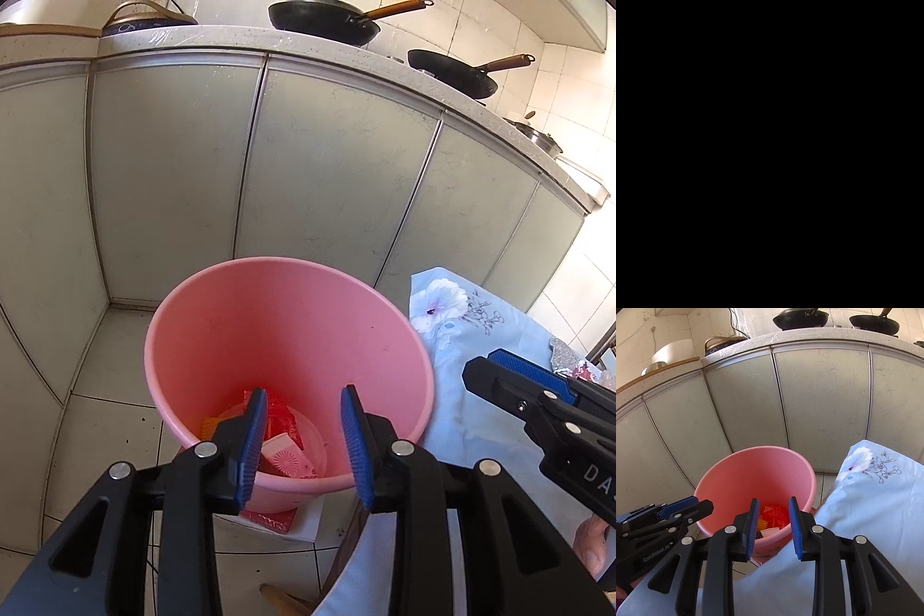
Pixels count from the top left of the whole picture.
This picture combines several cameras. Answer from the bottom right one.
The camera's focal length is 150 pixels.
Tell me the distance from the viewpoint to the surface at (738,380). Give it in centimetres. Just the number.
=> 60.1
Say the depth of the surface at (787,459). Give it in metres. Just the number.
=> 0.300
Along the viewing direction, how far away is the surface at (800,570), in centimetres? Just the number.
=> 13.1
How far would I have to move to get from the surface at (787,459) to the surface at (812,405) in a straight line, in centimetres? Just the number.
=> 39.4
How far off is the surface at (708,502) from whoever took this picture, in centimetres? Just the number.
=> 15.0
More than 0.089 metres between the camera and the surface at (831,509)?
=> yes
